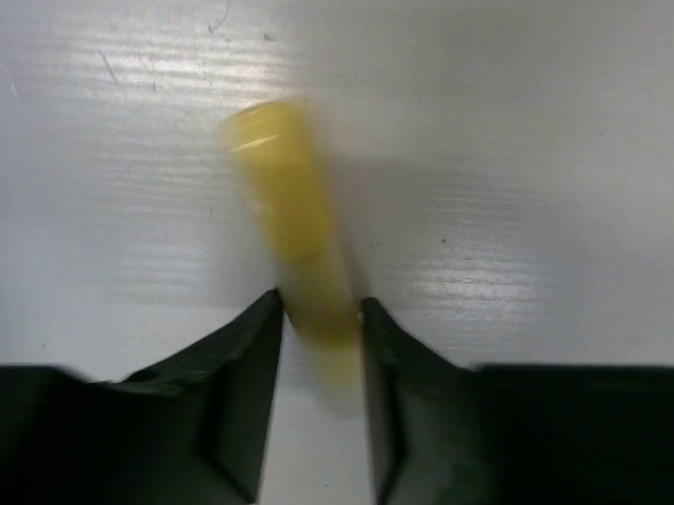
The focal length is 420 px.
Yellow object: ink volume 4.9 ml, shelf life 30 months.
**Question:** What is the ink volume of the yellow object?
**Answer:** Its ink volume is 4.9 ml.

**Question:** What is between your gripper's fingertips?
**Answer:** A yellow marker-like object

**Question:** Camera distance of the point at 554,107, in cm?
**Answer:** The camera is 12.6 centimeters from the point at 554,107.

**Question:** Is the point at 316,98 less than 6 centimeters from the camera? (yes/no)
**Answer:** No.

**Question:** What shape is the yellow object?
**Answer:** It is long and narrow, like a cylinder.

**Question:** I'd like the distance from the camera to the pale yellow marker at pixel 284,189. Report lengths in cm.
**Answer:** 12.7 centimeters, roughly.

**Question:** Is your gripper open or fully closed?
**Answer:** Your gripper is partly open, with a gap between its fingers.

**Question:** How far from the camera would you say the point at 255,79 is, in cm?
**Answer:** Approximately 12.1 centimeters.

